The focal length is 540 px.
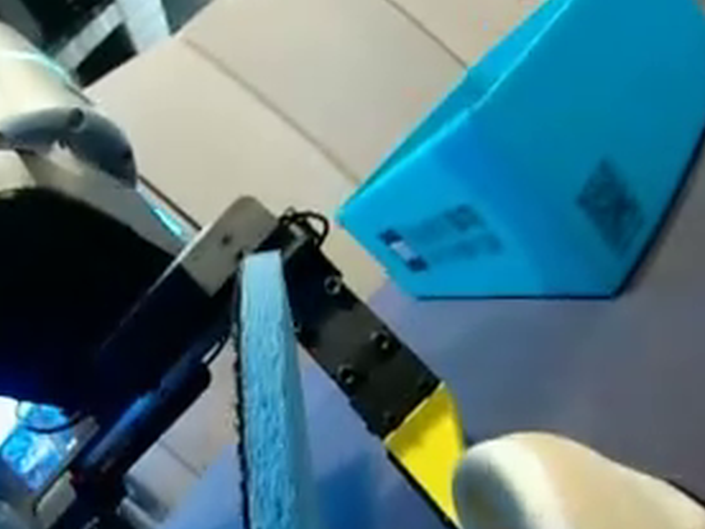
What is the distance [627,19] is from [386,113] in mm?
2012

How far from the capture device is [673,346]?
23.6 cm

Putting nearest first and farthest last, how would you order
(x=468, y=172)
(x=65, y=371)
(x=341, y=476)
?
(x=65, y=371), (x=468, y=172), (x=341, y=476)

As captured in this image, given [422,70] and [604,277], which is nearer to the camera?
[604,277]

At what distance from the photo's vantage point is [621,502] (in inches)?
2.77

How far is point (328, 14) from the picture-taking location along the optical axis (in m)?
2.27

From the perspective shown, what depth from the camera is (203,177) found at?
1918mm

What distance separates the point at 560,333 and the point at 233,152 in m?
1.84

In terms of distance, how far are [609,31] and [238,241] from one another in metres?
0.33

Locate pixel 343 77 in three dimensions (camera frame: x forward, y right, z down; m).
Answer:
(2.259, -0.010, -0.815)

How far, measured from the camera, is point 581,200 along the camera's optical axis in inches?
12.07

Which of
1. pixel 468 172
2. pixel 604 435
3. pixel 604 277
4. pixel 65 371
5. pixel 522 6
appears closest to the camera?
pixel 65 371

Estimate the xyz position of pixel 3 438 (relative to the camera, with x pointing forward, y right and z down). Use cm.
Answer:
(148.4, -118.1, 56.5)

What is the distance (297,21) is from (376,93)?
0.47 meters

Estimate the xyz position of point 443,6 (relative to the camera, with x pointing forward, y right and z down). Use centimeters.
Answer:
(231.7, 47.2, -121.9)

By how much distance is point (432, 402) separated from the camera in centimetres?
12.7

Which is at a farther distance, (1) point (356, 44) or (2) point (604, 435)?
(1) point (356, 44)

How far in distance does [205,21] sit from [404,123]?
3.164 ft

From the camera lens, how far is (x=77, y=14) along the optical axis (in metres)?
4.67

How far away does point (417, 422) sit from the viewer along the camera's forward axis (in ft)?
0.41

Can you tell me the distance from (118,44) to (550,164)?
19.642 ft

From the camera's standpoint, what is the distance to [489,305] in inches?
18.36

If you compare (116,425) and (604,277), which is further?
(604,277)
